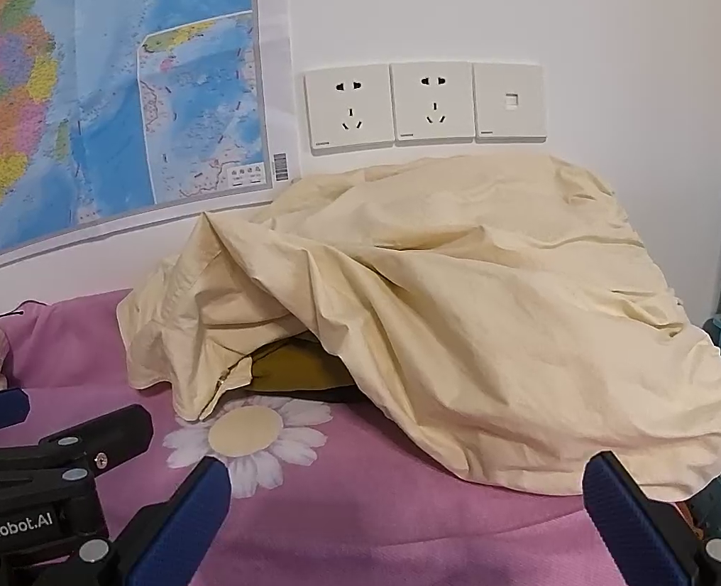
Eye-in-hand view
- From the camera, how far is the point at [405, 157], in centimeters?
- 40.0 centimeters
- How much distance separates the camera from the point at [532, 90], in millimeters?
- 381 millimeters
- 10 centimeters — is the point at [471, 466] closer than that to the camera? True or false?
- False
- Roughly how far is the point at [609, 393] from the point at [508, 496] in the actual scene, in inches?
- 3.3 inches
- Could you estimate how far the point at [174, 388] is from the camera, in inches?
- 11.6 inches
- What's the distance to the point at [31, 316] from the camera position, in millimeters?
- 425 millimeters
